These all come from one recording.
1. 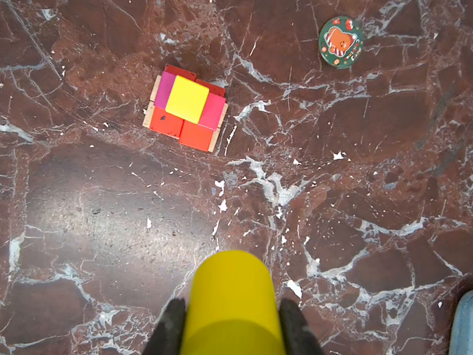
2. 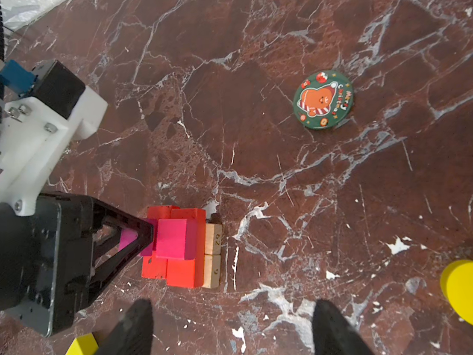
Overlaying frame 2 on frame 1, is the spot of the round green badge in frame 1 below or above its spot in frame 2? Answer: Above.
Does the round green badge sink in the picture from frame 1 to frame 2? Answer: Yes.
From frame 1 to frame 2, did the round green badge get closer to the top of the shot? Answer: No.
